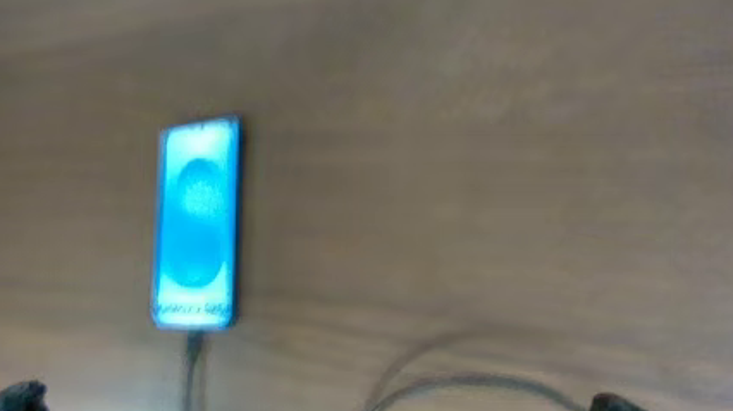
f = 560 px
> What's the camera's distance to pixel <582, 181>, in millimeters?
333 millimeters
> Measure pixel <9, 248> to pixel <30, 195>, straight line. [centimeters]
5.5 centimeters
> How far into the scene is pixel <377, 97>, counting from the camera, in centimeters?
38.9 centimeters
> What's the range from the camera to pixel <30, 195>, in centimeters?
50.6 centimeters
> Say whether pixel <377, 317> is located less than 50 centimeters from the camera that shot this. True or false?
True
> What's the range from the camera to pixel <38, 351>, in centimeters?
47.0 centimeters
